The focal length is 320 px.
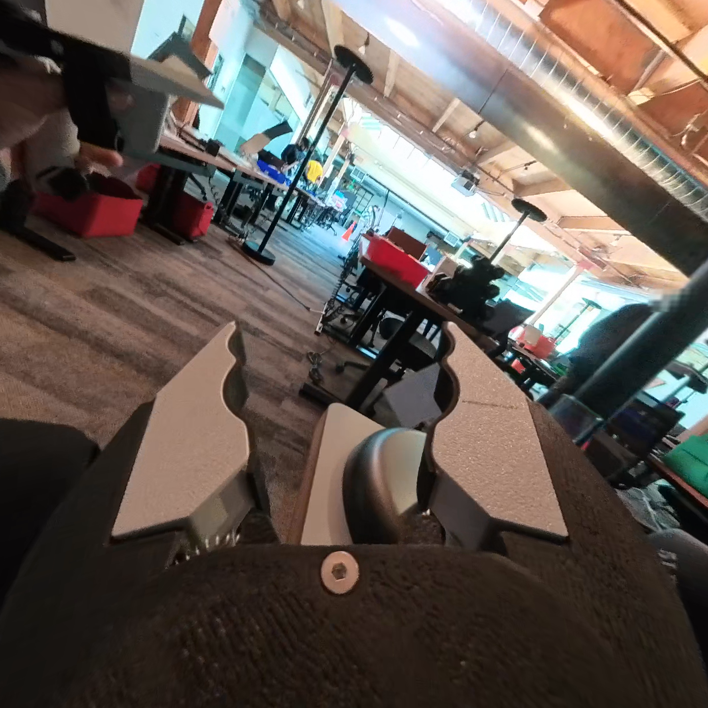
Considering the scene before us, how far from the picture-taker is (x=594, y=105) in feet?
9.160

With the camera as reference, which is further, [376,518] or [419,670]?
[376,518]

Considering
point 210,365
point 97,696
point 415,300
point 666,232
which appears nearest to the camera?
point 97,696

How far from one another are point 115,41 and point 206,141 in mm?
3917

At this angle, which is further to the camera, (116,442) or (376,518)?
(376,518)

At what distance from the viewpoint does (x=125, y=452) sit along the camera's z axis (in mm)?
73

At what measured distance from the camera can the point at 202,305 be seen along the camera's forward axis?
186.1 cm

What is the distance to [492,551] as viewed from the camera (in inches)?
2.51

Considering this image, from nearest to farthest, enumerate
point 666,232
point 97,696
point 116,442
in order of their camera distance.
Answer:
point 97,696 < point 116,442 < point 666,232

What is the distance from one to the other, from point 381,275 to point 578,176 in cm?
355.2

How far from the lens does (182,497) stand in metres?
0.064

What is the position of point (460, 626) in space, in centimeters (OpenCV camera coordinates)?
(1.5, 3.8, 4.6)

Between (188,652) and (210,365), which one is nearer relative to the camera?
(188,652)

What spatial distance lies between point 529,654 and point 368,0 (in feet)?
14.710

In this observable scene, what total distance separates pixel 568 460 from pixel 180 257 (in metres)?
2.641

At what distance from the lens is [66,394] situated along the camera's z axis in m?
0.952

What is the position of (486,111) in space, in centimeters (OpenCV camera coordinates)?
(136.8, -253.5, 337.9)

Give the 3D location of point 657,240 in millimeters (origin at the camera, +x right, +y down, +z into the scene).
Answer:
(3448, -1298, 3781)

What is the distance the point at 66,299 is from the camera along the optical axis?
127.0cm

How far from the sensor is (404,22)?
303.7 centimetres

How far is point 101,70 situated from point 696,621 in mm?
622

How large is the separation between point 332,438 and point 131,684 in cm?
29.7

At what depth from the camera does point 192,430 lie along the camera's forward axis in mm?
79
